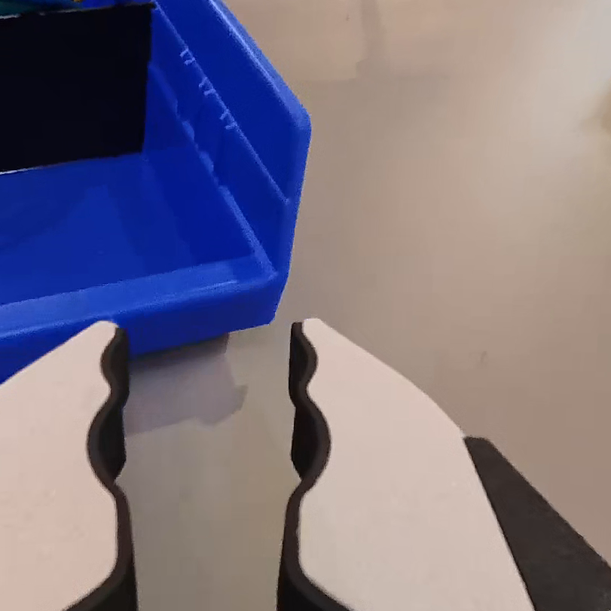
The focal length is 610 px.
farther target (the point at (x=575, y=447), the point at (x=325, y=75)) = The point at (x=325, y=75)
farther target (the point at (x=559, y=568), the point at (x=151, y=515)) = The point at (x=151, y=515)
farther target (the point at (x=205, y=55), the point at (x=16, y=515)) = The point at (x=205, y=55)
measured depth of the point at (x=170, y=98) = 278 millimetres
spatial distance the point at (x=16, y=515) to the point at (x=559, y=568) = 67 millimetres
